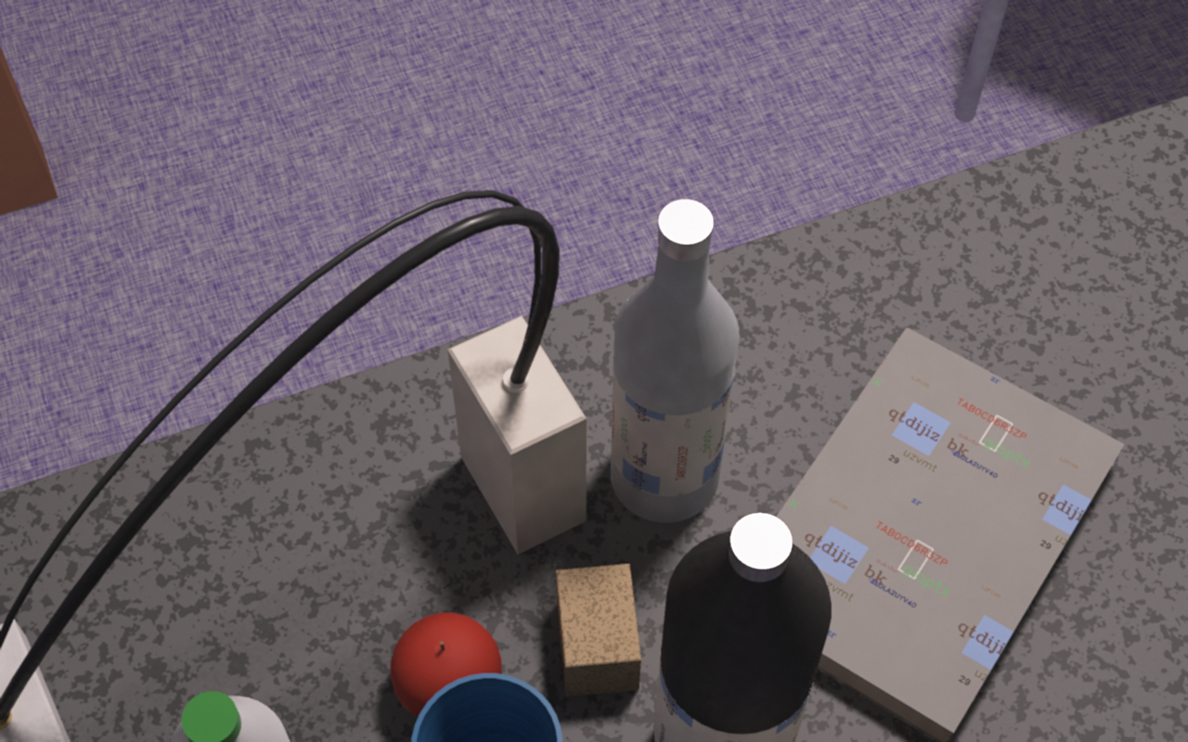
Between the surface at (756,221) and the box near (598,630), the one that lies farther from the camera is the surface at (756,221).
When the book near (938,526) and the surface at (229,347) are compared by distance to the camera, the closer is the surface at (229,347).
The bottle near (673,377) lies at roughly 107.5 cm from the camera.
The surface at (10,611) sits 101.8 cm from the camera.
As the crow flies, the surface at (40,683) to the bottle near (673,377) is 44.7 cm.
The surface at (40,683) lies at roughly 114.2 cm from the camera.
